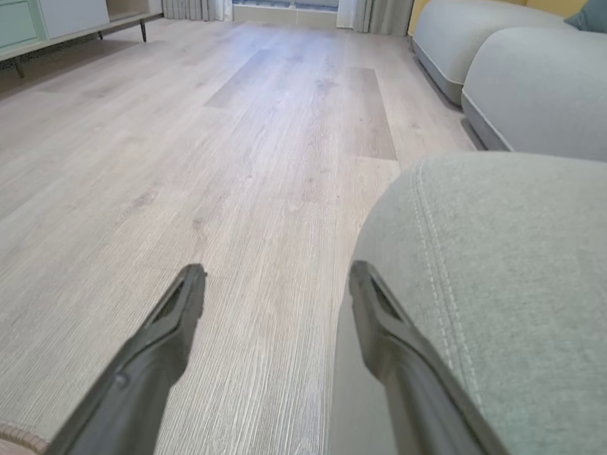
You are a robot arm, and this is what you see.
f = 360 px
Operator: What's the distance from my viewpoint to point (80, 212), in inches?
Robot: 30.9 inches
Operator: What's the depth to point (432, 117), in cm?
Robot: 145.8 centimetres
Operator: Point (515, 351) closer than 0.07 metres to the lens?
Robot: no
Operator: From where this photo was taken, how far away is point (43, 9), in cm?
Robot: 133.2 centimetres
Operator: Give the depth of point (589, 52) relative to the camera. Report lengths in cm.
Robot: 86.9 centimetres
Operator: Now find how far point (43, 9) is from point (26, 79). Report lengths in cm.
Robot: 34.1 centimetres
